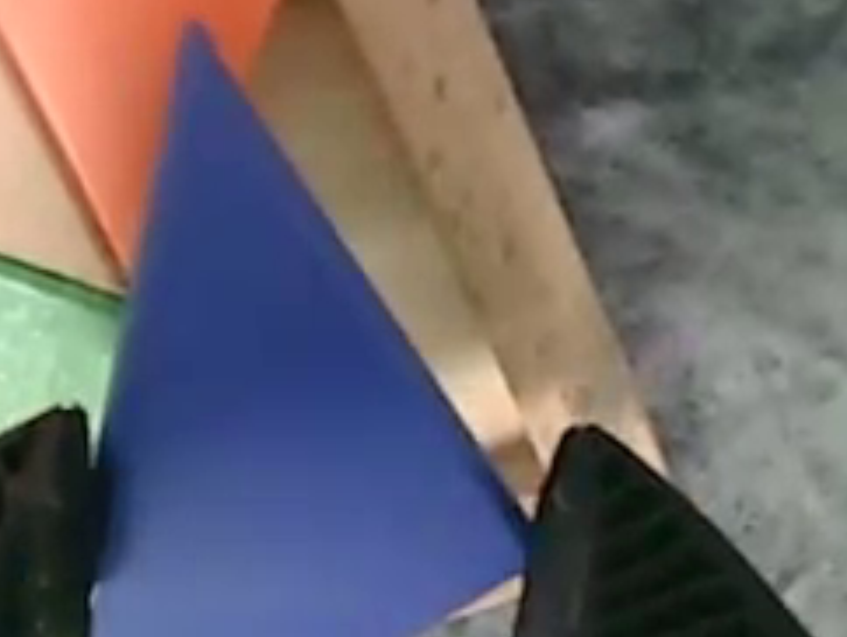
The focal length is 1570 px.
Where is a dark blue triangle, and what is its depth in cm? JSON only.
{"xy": [309, 505], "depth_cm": 11.8}
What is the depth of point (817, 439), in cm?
14.1
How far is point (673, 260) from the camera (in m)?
0.136
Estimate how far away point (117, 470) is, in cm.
11.8
